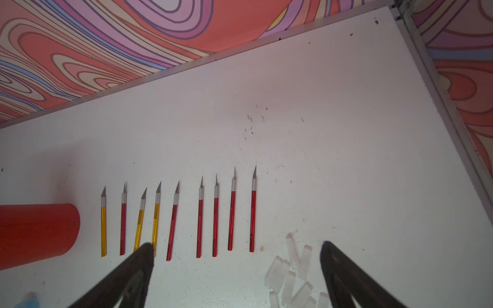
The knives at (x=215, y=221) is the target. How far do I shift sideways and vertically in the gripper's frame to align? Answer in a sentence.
Aligning the claw with the knives at (x=215, y=221) in gripper coordinates takes 4.4 centimetres to the left and 16.0 centimetres down.
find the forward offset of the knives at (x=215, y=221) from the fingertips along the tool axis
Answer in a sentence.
The approach-axis offset between the TCP and the knives at (x=215, y=221) is 17.2 centimetres.
